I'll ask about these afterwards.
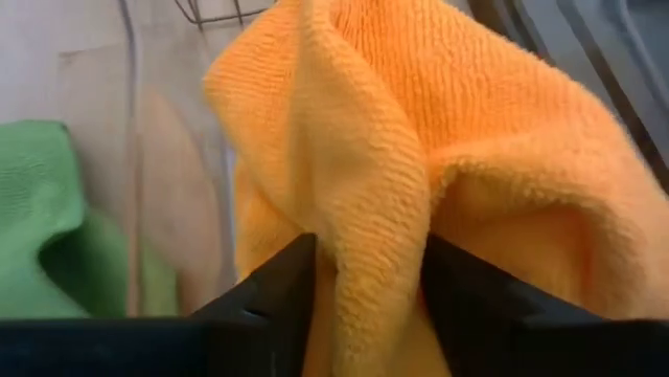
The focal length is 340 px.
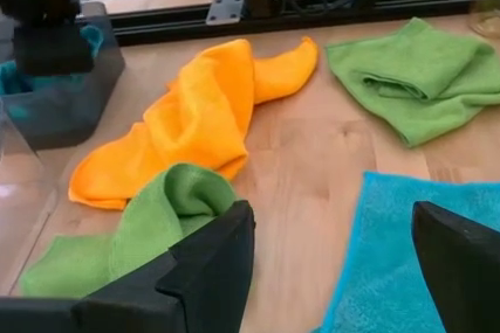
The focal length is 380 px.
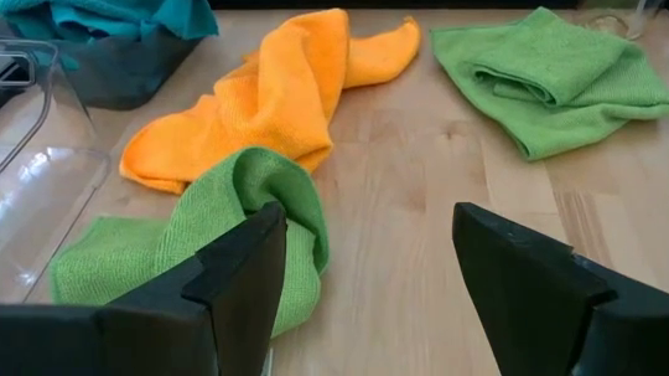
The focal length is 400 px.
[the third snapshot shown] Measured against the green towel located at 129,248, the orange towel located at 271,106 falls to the right in the image.
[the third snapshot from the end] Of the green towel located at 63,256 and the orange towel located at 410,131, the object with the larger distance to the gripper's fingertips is the green towel.
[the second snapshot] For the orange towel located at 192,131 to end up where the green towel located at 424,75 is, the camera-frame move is 22.6 cm right, 6.5 cm up and 7.2 cm forward.
